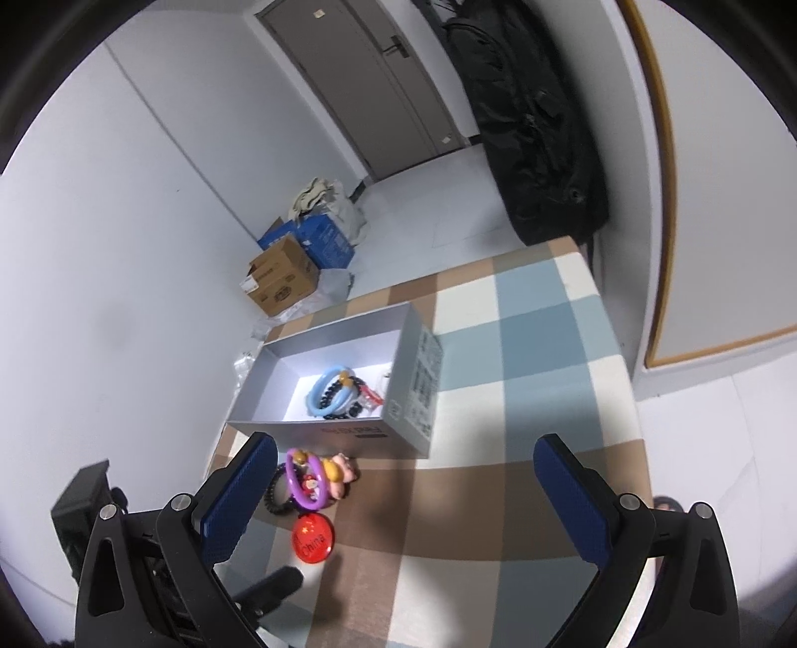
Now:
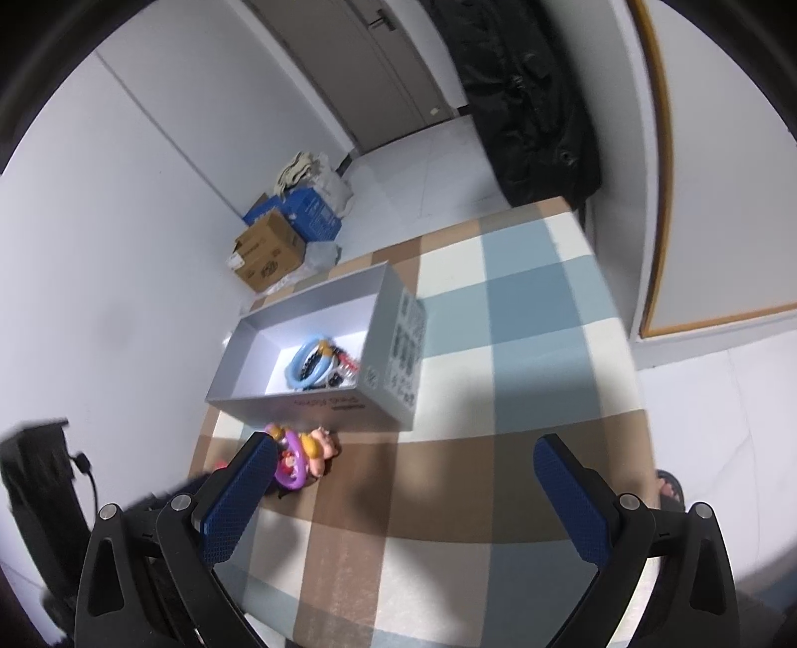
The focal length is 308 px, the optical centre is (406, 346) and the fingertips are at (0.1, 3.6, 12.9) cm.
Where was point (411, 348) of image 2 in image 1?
[429, 382]
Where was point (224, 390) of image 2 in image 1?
[245, 414]
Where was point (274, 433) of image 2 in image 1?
[297, 457]
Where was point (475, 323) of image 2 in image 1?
[489, 360]
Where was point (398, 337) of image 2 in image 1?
[418, 372]
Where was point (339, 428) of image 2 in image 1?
[359, 454]
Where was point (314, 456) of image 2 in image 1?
[335, 480]
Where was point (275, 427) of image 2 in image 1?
[298, 452]
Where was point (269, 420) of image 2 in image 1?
[291, 445]
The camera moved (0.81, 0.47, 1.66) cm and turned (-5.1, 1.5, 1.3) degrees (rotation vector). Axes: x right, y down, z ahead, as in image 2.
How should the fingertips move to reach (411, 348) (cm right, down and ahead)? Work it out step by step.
Same point in image 1: (429, 382)
Lens distortion: small
With the camera's turn undone = (429, 382) rotated by (5.1, -1.5, -1.3) degrees = (421, 354)
Parallax in x = 421 - 411 = 10 px
Pixels from centre = 421 - 406 = 15 px
Depth = (focal length * move right - pixels from centre * move ahead) / parallax = (308 * 0.81 - 15 * 1.66) / 10 = (249.48 - 24.9) / 10 = 224.58 / 10 = 22.5 cm
Right of the camera = (x - centre x) * depth / focal length = (411 - 406) * 22.5 / 308 = 0.4 cm
Down from the camera = (y - centre y) * depth / focal length = (348 - 346) * 22.5 / 308 = 0.1 cm
Offset = (right, down, depth) - fingertips = (0.4, 0.1, 22.5) - (0.1, 3.6, 12.9) = (0.3, -3.5, 9.6) cm
Is that point where the fingertips would close? no
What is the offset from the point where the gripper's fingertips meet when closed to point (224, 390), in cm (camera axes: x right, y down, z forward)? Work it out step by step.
Same point in image 1: (245, 414)
Lens distortion: too large to triangulate
Depth by eye ≈ 25.4 cm
Right of the camera ≈ -17.3 cm
Down from the camera ≈ 4.2 cm
Offset = (right, down, depth) - fingertips = (-17.3, 4.2, 25.4) - (0.1, 3.6, 12.9) = (-17.4, 0.6, 12.5) cm
Is that point where the fingertips would close? no
